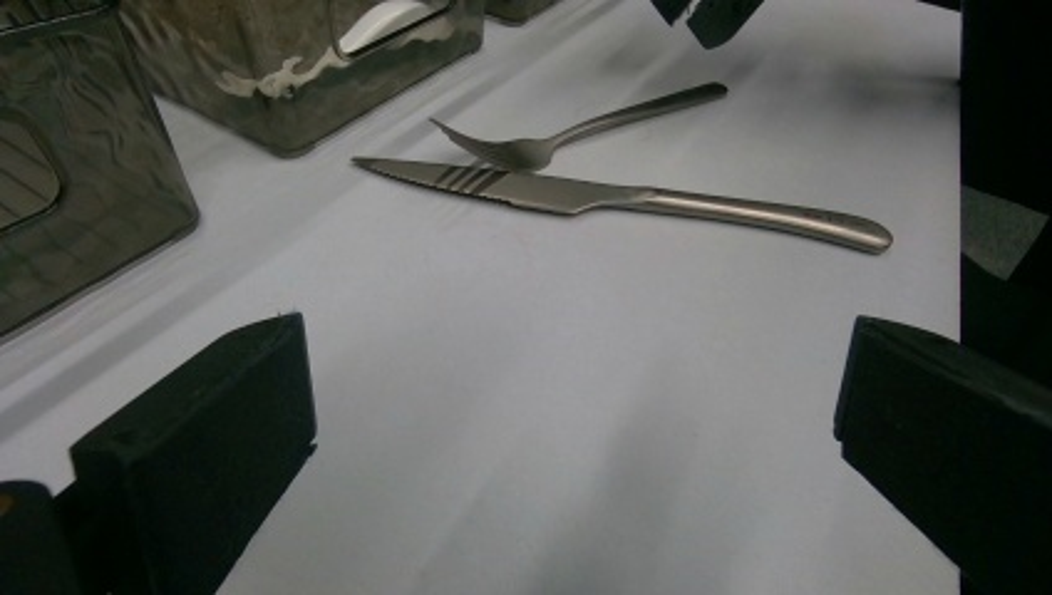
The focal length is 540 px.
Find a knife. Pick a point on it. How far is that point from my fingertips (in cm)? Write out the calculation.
Where the fingertips would meet: at (574, 328), depth ≈ 11.2 cm
Knife: at (557, 194), depth ≈ 22.6 cm
Forward = object depth - fingertip depth = 22.6 - 11.2 = 11.4 cm
Right of the fingertips ≈ 0.3 cm
Down from the fingertips ≈ -4.9 cm
Distance = √(forward² + right² + down²) = √(11.4² + 0.3² + (-4.9)²) = 12.4 cm
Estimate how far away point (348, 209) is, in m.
0.212
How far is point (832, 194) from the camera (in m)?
0.255
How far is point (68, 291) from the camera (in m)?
0.166
